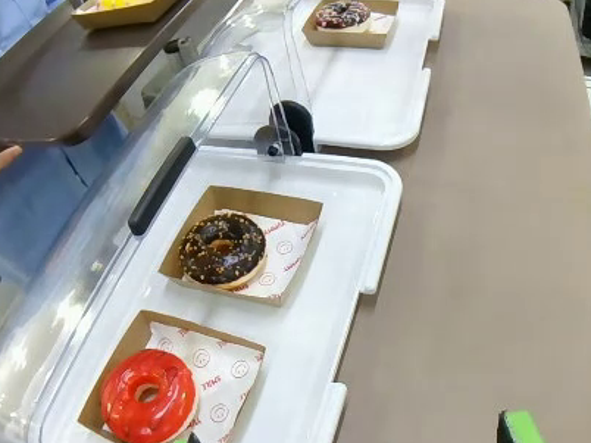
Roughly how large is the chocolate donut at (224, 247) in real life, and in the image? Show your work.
Actual size ≈ 8.9 cm
Edges: (180, 250), (263, 250)
Apparent size = 263 - 180 = 83 px
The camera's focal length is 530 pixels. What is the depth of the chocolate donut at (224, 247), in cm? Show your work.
Depth = focal length · actual size / apparent size = 530 · 8.9 / 83 = 56.8 cm
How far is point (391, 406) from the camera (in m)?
0.460
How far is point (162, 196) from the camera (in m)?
0.373
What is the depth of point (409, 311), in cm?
51.4
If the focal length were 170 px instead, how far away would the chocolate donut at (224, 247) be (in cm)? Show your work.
Depth = focal length · actual size / apparent size = 170 · 8.9 / 83 = 18.2 cm
